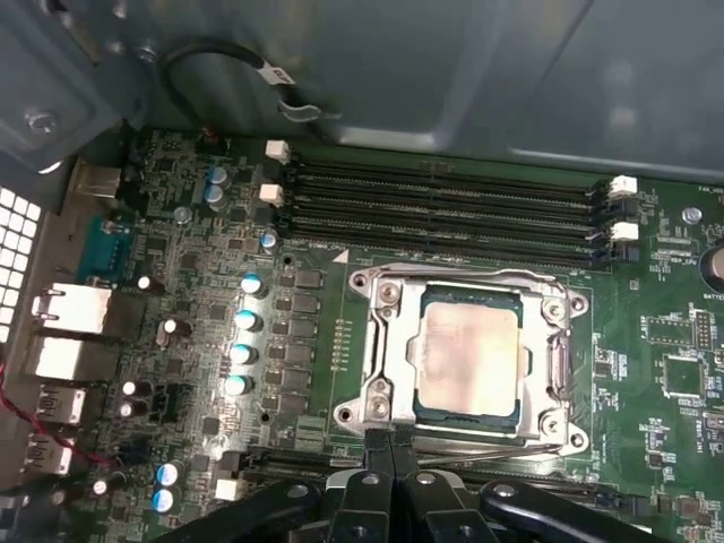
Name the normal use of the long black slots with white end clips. Holding computer memory modules.
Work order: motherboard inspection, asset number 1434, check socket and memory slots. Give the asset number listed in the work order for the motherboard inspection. The asset number listed is 1434.
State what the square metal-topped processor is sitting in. The processor is sitting in a metal-framed socket on the green circuit board.
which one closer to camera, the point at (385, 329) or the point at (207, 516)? the point at (207, 516)
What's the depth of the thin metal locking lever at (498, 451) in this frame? 177mm
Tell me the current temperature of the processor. The photo can't show its temperature.
